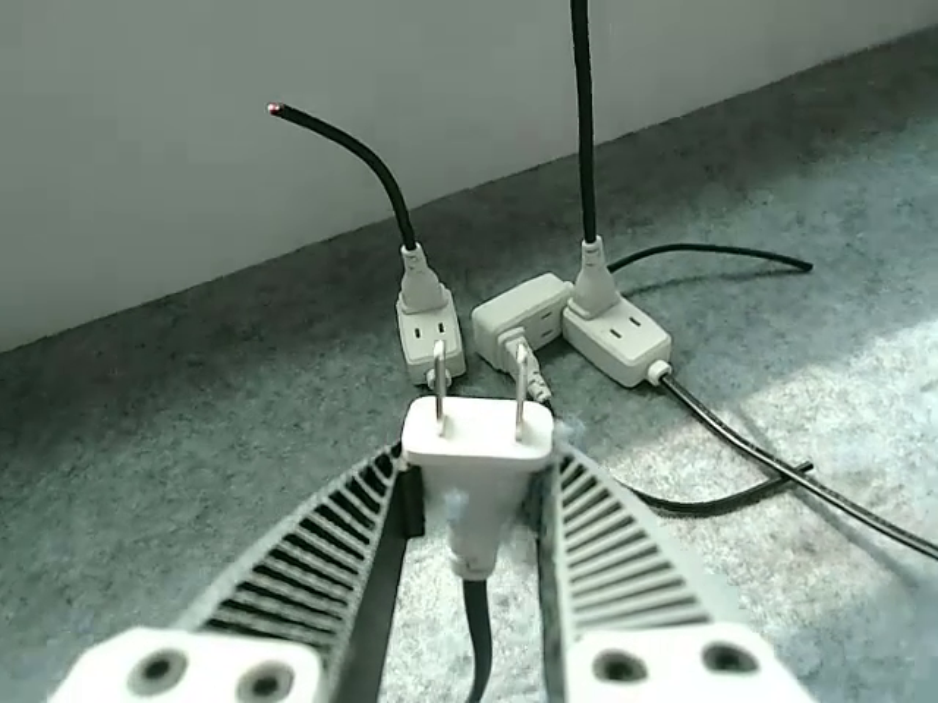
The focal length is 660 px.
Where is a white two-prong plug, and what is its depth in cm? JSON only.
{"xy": [477, 447], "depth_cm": 11.5}
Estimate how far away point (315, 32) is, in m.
0.353
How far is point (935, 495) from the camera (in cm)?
25.1
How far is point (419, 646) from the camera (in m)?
0.236
